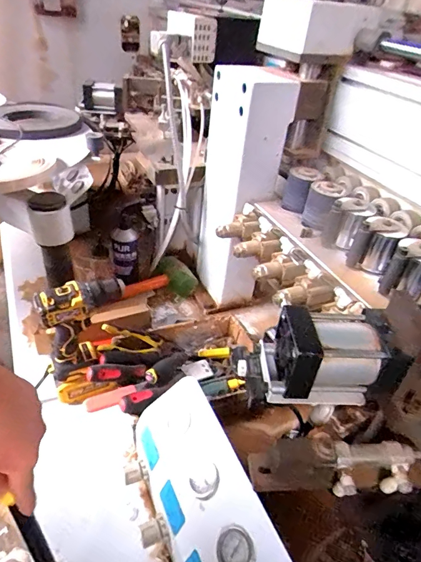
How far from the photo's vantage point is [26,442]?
14.75 inches

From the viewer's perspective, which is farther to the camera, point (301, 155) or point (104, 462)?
point (301, 155)

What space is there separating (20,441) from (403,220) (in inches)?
24.53

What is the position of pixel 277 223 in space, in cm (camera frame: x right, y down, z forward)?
(13.1, -11.2, 75.2)

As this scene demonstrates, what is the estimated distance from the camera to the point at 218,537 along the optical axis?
1.555 feet

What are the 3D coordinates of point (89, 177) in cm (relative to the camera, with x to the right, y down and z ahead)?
(-37.3, -32.1, 117.9)

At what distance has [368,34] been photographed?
638mm

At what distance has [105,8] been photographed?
62.59 inches

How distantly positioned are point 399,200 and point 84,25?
5.110 ft

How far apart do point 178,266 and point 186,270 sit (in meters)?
0.025

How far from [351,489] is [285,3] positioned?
83.0 centimetres

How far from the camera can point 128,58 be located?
5.279 ft

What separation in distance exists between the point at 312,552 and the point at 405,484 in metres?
0.297

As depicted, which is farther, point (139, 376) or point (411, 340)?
point (139, 376)

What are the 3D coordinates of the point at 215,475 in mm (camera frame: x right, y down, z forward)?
(6, 257, 516)

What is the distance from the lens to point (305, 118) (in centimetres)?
78.2

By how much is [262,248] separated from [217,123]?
1.018 ft

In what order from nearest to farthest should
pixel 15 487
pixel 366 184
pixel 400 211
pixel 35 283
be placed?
pixel 15 487, pixel 400 211, pixel 366 184, pixel 35 283

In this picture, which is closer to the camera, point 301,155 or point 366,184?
point 366,184

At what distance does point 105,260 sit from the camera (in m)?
0.971

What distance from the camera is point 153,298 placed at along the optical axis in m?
1.007

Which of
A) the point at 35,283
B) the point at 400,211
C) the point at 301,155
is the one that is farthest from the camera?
the point at 35,283

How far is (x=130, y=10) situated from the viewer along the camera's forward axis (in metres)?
1.563
